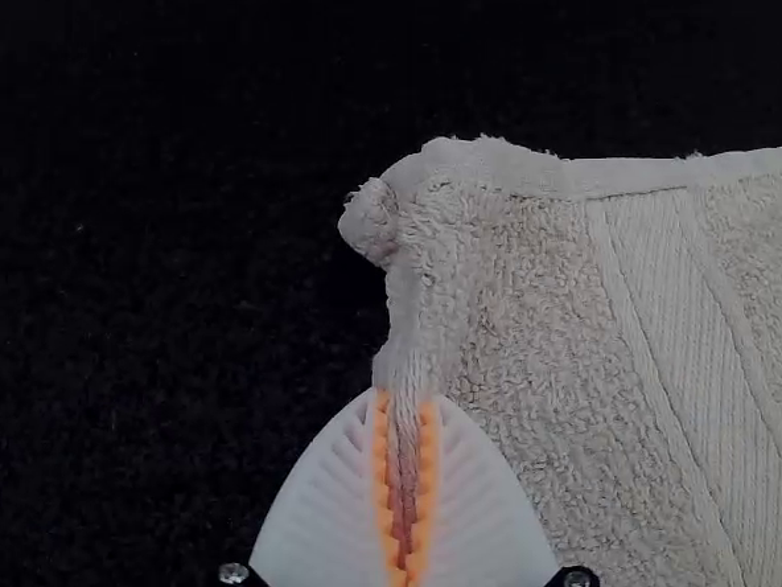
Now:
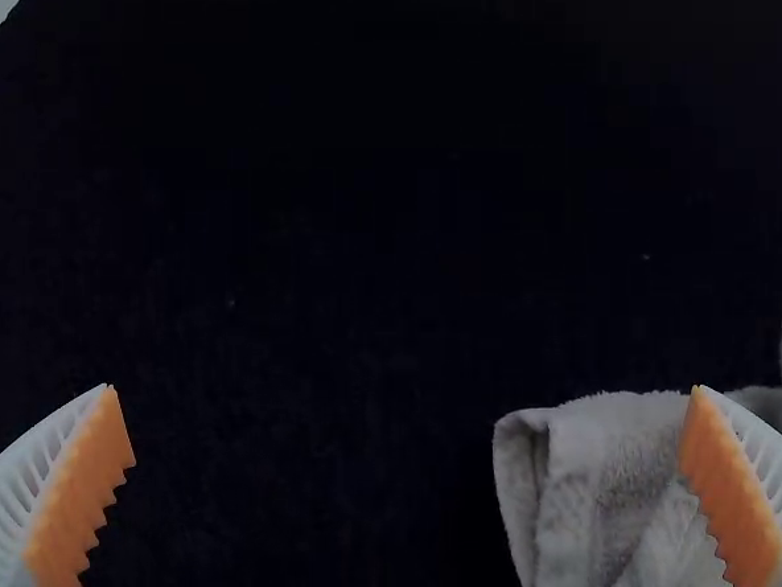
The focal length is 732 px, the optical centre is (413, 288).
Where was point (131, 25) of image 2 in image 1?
out of view
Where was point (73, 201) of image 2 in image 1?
out of view
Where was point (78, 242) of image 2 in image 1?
out of view
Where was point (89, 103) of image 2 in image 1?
out of view
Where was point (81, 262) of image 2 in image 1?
out of view
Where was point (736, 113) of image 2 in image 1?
out of view
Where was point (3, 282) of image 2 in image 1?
out of view
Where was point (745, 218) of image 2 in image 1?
out of view
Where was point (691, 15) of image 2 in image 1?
out of view
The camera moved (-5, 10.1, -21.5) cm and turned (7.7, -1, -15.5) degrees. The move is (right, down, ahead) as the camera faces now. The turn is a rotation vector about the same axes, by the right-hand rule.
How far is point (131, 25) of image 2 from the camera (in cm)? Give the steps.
Same point in image 1: out of view, so can't triangulate
Depth by eye ~ 32.0 cm
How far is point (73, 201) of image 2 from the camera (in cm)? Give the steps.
Same point in image 1: out of view, so can't triangulate
Depth by eye ~ 24.9 cm
